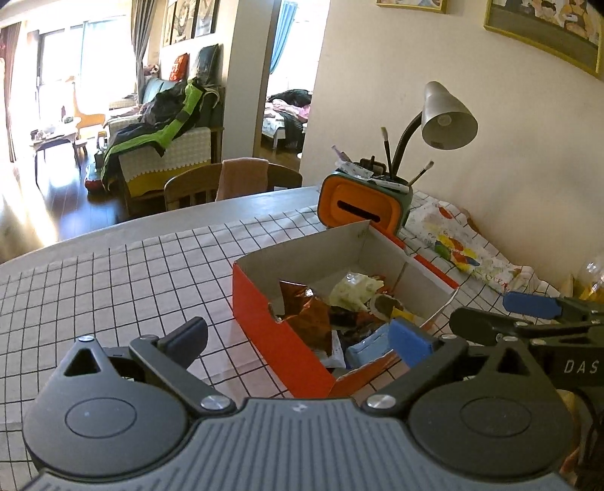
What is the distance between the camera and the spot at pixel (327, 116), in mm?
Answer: 1155 mm.
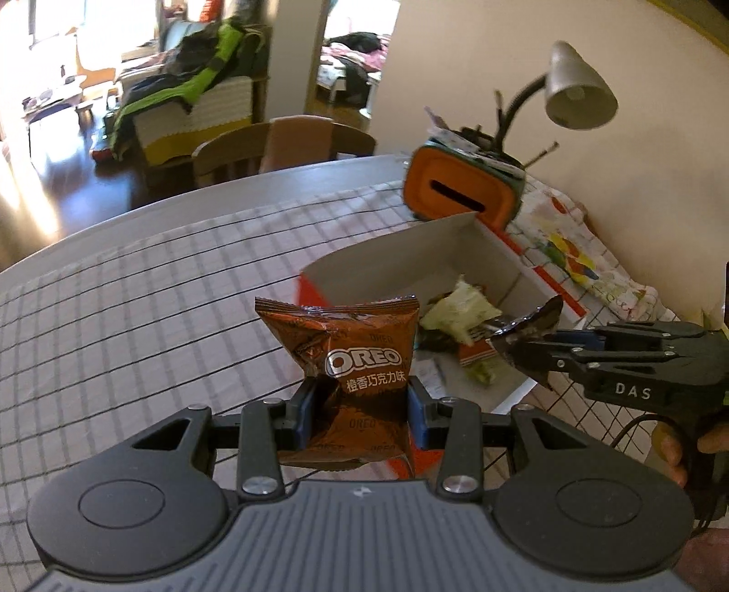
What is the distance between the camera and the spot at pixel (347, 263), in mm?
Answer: 355 mm.
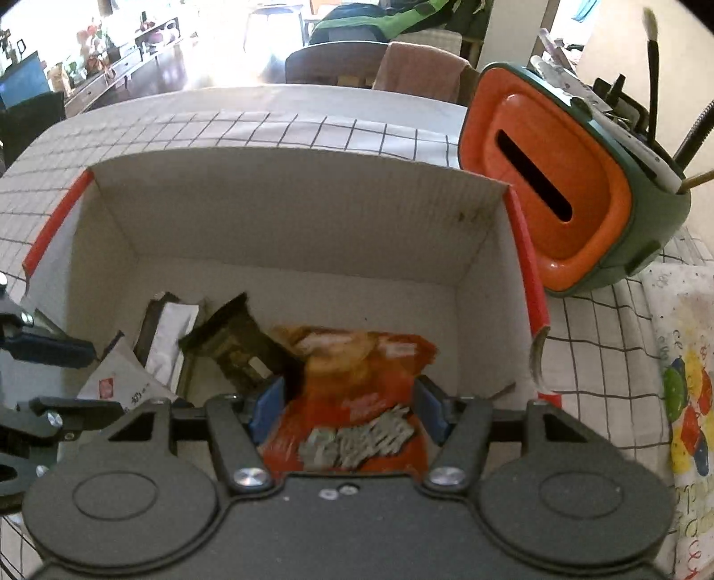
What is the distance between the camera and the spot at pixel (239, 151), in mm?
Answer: 165 mm.
